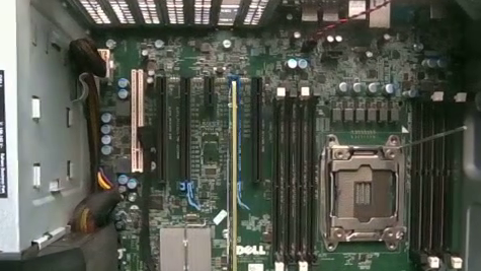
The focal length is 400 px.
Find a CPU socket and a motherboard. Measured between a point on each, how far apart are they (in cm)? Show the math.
CPU socket: pixel (363, 178), depth ~ 35.1 cm
Motherboard: pixel (291, 125), depth ~ 34.8 cm
Difference across the image ~ 7.9 cm
Depth difference = 35.1 - 34.8 = 0.3 cm
Total distance = sqrt(difference across the image**2 + depth difference**2) = sqrt(7.9**2 + 0.3**2) = 7.9 cm
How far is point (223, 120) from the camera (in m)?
0.350
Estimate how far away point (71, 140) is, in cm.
29.4
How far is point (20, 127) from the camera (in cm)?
20.6
